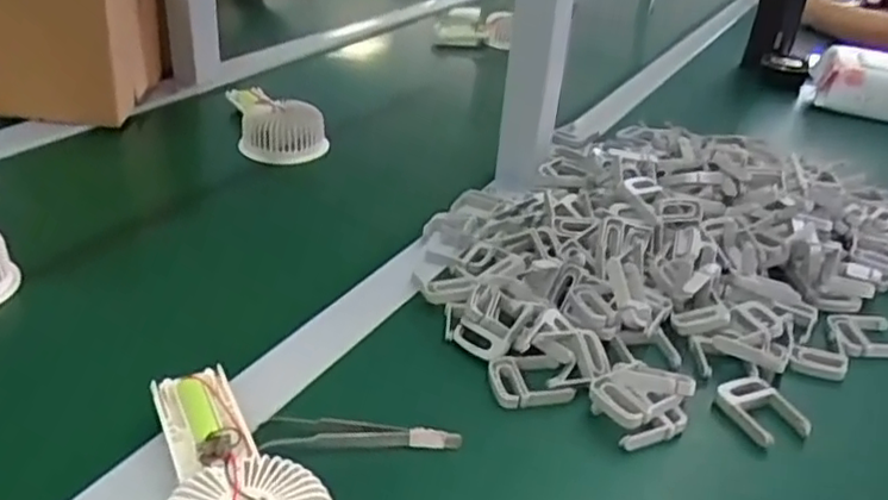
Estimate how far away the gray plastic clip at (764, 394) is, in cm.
47.0
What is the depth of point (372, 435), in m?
0.42
